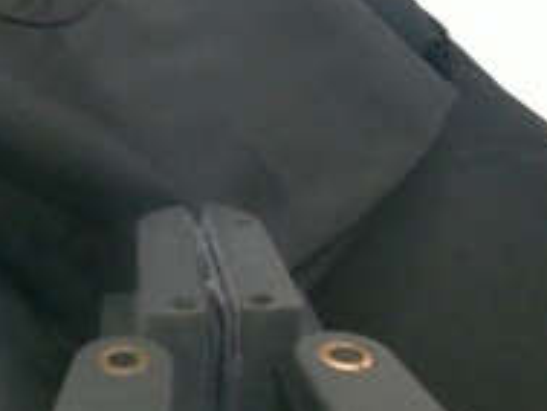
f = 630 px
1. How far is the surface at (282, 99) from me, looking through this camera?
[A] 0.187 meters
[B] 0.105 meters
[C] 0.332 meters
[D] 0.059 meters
A
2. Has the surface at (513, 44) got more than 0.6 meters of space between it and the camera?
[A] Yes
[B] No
B
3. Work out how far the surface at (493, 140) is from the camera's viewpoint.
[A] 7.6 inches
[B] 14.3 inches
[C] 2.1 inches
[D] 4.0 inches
A
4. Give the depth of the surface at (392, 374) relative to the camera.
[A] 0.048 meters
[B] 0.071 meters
B
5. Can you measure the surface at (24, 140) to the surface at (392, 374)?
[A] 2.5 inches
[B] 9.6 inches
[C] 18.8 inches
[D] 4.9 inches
D
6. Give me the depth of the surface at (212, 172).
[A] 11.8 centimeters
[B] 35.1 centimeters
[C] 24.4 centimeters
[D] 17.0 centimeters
D
